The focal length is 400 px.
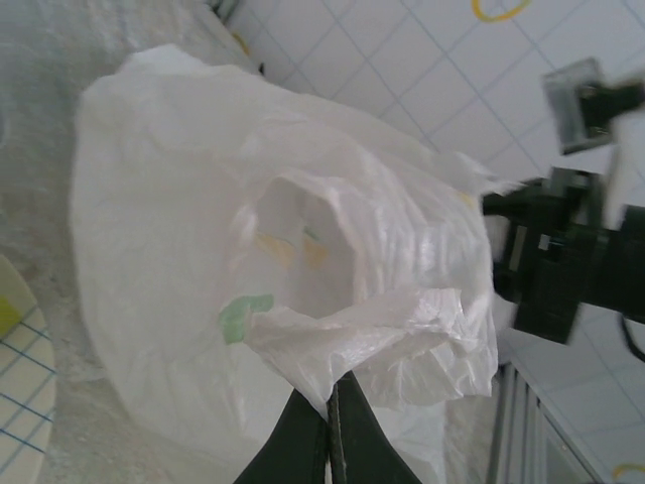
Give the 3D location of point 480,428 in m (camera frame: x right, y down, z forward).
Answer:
(0.196, 0.227, 0.483)

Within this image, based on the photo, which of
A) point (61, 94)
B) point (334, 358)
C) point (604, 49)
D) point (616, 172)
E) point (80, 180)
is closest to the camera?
point (334, 358)

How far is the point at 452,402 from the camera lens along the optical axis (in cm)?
47.0

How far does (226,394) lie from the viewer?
0.237 metres

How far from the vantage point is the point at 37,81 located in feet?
1.034

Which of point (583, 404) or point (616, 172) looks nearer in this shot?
point (616, 172)

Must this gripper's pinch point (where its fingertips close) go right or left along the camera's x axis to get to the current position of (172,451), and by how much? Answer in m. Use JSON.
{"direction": "left", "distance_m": 0.092}

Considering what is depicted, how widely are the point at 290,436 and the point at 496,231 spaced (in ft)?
0.659

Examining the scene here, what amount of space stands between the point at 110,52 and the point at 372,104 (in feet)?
1.156

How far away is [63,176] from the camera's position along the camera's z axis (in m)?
0.287

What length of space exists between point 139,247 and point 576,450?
723 millimetres

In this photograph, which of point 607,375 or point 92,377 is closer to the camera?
point 92,377

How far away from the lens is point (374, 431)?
0.062 meters

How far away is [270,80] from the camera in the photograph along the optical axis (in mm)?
653

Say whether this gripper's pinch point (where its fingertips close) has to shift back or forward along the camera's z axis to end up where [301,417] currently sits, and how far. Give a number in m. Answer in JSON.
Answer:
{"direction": "back", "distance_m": 0.030}

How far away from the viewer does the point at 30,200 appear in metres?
0.263

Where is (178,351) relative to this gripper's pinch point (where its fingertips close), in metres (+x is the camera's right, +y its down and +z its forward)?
(-0.088, 0.033, 0.145)

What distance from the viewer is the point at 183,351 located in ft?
0.788

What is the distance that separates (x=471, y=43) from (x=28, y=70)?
0.487 m

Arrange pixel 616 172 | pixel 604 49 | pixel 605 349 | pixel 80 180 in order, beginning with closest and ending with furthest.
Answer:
pixel 616 172
pixel 80 180
pixel 604 49
pixel 605 349

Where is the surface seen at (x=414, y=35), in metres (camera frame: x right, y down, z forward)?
(0.127, -0.283, 0.534)

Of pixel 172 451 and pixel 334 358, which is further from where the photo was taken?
pixel 172 451

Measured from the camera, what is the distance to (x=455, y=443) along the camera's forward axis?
435 mm

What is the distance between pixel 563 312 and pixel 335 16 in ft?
1.751

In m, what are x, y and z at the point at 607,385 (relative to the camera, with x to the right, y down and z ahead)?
(0.427, 0.211, 0.582)

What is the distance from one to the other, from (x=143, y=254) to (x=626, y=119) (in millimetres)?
269

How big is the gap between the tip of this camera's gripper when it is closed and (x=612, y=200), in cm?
17.6
